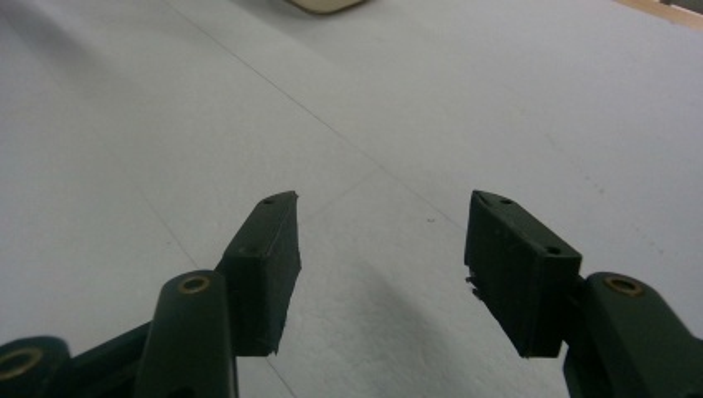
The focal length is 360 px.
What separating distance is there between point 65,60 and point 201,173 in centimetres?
13.4

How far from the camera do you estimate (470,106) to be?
21.0 cm

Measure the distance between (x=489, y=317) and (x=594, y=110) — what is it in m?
0.159

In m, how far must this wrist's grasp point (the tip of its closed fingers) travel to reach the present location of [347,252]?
0.039

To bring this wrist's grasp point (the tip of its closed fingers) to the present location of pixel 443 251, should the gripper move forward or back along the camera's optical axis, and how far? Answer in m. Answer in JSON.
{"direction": "forward", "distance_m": 0.038}

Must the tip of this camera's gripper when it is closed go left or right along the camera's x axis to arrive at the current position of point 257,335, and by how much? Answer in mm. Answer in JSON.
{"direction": "left", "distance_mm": 28}

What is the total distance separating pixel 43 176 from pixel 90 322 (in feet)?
0.265

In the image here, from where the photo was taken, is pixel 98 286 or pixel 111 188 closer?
pixel 98 286

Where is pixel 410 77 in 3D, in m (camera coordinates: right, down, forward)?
(0.037, -0.076, 0.225)

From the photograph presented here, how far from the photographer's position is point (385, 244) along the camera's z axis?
150 mm

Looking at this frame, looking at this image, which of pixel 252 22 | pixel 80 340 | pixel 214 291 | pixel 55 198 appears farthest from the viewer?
pixel 252 22

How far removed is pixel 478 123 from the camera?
0.660 feet

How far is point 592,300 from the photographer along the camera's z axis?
0.206 feet

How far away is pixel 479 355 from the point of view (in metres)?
0.125

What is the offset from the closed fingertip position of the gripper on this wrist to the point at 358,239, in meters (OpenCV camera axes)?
(-0.005, 0.011, 0.039)

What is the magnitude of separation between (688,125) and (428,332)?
0.212 m

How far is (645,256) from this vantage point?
0.155 metres

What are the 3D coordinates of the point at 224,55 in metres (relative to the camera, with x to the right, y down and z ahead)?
(-0.080, -0.091, 0.228)

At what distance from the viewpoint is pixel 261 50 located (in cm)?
23.4

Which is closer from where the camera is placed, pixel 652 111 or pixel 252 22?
pixel 652 111

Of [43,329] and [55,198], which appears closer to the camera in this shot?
[43,329]

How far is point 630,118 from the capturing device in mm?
213

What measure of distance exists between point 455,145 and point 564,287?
0.425ft

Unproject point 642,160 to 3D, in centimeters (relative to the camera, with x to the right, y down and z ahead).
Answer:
(15.6, -2.1, 19.1)

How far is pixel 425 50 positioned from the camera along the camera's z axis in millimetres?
245

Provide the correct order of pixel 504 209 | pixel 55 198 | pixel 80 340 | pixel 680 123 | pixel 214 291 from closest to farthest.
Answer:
pixel 214 291 < pixel 504 209 < pixel 80 340 < pixel 55 198 < pixel 680 123
